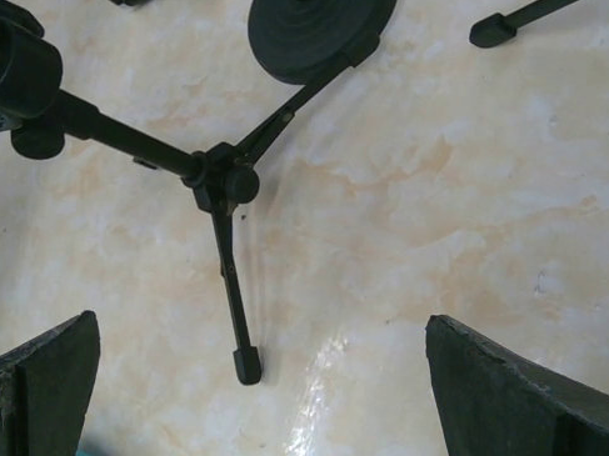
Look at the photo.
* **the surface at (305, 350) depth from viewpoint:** 30.7 cm
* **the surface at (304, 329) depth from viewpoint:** 31.1 cm
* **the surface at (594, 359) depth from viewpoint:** 23.0 cm
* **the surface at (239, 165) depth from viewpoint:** 31.7 cm
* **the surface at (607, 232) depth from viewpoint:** 24.1 cm
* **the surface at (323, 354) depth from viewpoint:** 30.0 cm
